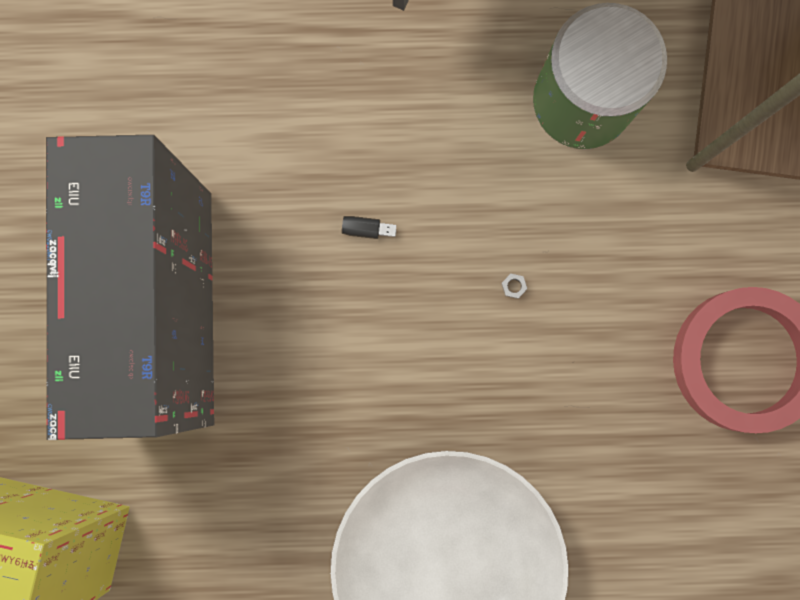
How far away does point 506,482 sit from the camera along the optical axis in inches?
30.75

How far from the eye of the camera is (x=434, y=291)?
0.82 m

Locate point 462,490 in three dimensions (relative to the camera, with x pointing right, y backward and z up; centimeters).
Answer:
(4.4, -79.9, -13.5)

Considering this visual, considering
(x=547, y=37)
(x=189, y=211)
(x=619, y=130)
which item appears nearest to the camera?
(x=189, y=211)

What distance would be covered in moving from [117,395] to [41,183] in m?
0.27

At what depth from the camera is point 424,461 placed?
2.542ft

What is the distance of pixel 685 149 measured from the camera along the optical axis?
0.83 m

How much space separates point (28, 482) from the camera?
31.84 inches

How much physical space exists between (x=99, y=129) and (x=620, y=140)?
1.253 ft

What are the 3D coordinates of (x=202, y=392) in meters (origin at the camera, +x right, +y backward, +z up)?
(-0.134, -0.766, -0.063)

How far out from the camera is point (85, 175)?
629mm

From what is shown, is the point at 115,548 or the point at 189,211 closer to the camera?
the point at 189,211

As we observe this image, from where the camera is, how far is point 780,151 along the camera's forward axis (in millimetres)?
816

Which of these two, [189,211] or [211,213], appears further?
[211,213]

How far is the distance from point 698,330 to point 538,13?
0.853ft

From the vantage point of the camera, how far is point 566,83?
2.359 feet

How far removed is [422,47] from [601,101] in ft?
0.56
